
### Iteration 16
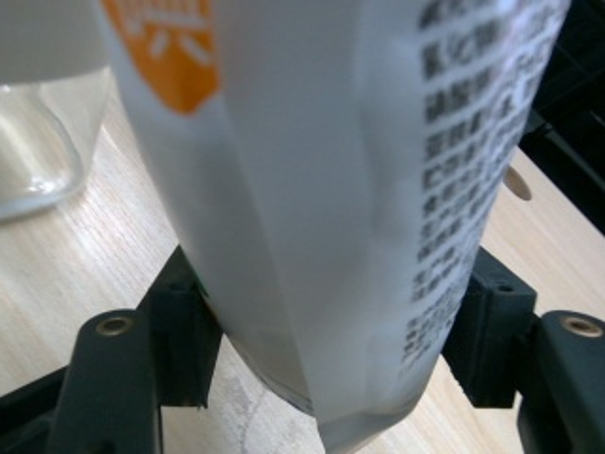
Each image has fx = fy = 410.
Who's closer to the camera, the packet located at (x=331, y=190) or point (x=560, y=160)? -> Between the packet located at (x=331, y=190) and point (x=560, y=160), the one closer to the camera is the packet located at (x=331, y=190).

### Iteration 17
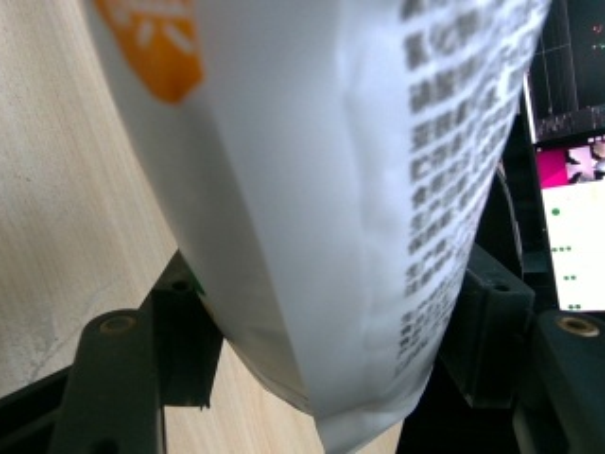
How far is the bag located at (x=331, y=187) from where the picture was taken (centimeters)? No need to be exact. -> In this image, the depth of the bag located at (x=331, y=187) is roughly 5 centimeters.
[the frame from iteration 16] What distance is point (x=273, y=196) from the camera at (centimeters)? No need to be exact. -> Point (x=273, y=196) has a depth from the camera of 5 centimeters.
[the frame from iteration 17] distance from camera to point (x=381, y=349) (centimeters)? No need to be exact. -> The distance between the camera and point (x=381, y=349) comes out to 7 centimeters.
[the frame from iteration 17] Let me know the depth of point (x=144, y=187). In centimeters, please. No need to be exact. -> The distance between the camera and point (x=144, y=187) comes out to 18 centimeters.
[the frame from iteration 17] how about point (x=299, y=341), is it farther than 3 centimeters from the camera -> yep
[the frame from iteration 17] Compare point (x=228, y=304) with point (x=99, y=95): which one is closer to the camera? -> Of point (x=228, y=304) and point (x=99, y=95), the one in front from the camera's view is point (x=228, y=304).
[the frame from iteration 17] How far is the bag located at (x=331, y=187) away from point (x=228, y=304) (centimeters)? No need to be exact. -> Measured point to point, the bag located at (x=331, y=187) and point (x=228, y=304) are 3 centimeters apart.
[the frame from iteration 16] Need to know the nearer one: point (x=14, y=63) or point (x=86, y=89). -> Looking at point (x=14, y=63) and point (x=86, y=89), what sits nearer the lens is point (x=14, y=63).
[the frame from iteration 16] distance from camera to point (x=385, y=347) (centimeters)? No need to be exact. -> The range from the camera to point (x=385, y=347) is 7 centimeters.
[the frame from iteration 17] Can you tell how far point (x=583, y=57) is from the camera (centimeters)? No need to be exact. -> The range from the camera to point (x=583, y=57) is 109 centimeters.
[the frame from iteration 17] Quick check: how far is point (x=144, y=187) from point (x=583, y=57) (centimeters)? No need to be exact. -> Going straight from point (x=144, y=187) to point (x=583, y=57) covers 129 centimeters.
